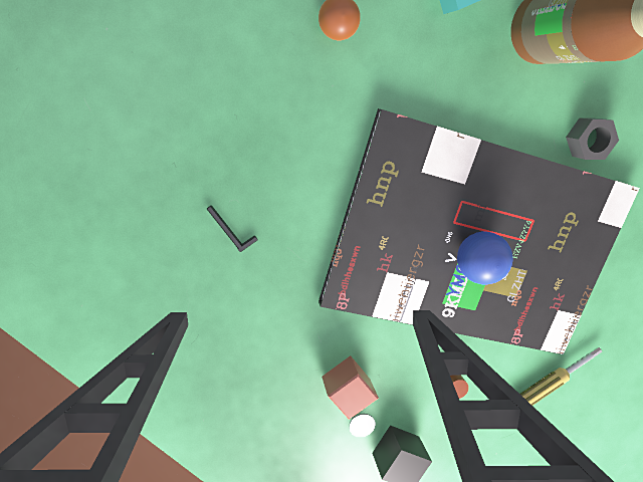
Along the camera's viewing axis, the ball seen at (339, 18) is 33.7 cm out.
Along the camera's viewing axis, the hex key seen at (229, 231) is 39.4 cm out.
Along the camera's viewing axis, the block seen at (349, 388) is 42.4 cm out.
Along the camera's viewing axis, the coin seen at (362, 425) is 47.5 cm out.
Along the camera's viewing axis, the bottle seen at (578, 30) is 31.4 cm out.
